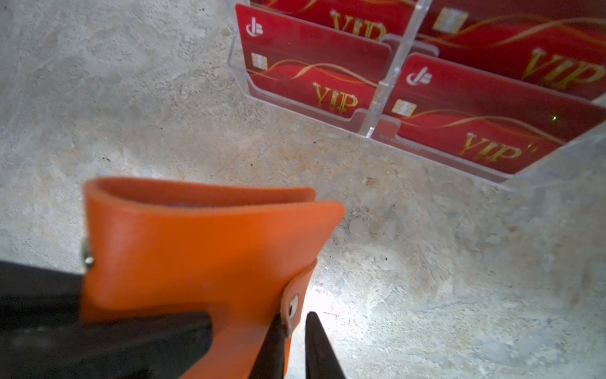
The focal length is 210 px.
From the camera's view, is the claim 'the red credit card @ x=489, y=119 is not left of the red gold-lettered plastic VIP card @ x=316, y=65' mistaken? no
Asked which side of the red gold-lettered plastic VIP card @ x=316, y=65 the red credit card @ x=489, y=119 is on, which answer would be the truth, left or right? right
